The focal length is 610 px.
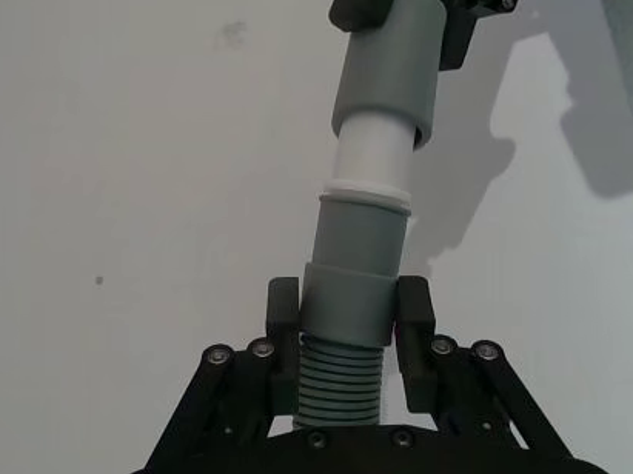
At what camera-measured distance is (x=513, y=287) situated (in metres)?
0.277

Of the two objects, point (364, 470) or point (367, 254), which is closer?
point (364, 470)

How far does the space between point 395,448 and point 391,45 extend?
0.106 m

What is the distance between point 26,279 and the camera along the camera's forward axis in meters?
0.385

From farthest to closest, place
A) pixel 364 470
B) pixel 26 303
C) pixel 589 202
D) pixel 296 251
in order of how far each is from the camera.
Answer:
pixel 26 303, pixel 296 251, pixel 589 202, pixel 364 470

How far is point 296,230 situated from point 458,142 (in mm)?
95

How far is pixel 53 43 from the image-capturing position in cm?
40.1

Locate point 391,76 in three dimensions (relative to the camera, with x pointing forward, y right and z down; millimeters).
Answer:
(165, 21, -44)

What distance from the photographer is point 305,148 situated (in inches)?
12.80

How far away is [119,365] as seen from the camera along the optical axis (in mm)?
353

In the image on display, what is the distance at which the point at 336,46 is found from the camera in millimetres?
325

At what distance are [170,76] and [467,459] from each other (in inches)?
12.19

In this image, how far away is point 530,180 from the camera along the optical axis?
280 millimetres

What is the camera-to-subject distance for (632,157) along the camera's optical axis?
0.868 ft

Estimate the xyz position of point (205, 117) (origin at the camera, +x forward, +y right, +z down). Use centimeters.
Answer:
(35.1, -6.4, -6.9)

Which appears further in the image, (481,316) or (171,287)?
(171,287)

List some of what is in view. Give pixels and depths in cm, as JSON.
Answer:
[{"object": "white stub", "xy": [373, 157], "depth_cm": 16.5}]
